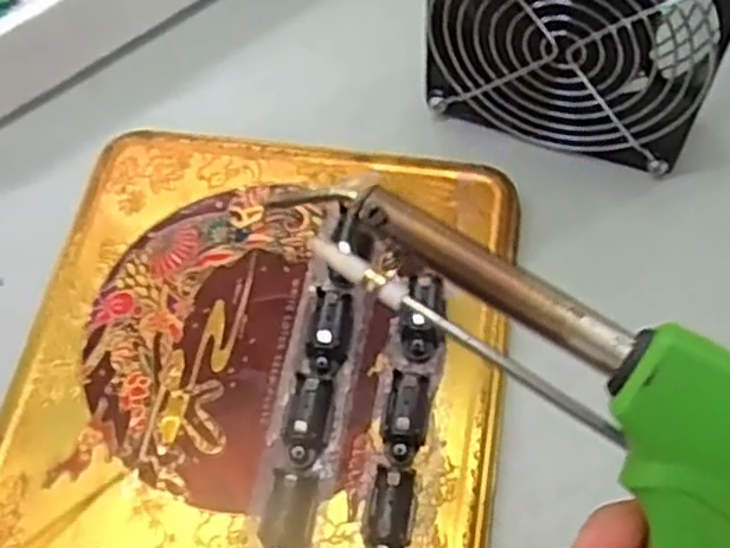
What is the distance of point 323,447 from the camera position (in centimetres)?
30.4

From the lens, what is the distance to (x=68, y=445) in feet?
1.024

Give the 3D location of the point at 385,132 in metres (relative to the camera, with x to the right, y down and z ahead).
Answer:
(0.011, -0.071, 0.423)

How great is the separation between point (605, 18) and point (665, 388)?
0.596 ft

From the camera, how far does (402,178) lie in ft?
1.207

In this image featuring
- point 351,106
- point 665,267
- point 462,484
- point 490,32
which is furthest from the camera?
point 351,106

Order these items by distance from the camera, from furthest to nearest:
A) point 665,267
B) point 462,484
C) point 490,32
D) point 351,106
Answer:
1. point 351,106
2. point 665,267
3. point 490,32
4. point 462,484

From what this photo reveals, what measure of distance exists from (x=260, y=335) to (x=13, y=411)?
103mm

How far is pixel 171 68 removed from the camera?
1.400 feet

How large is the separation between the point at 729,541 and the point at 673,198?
0.225 m

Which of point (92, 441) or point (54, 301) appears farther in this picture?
point (54, 301)

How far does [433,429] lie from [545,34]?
16.3 cm

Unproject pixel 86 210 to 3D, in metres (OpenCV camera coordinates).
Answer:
(-0.124, -0.027, 0.370)

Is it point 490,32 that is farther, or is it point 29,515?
point 490,32

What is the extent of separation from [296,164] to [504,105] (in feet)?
0.320

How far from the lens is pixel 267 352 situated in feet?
1.072

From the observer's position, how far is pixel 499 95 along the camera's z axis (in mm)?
373

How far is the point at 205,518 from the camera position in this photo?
295mm

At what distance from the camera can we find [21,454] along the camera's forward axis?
314 millimetres

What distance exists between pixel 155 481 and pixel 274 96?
0.705ft

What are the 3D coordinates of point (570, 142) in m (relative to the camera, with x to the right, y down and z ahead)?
(0.094, -0.059, 0.378)

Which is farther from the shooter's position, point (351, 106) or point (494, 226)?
point (351, 106)

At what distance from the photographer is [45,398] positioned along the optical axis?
324 mm
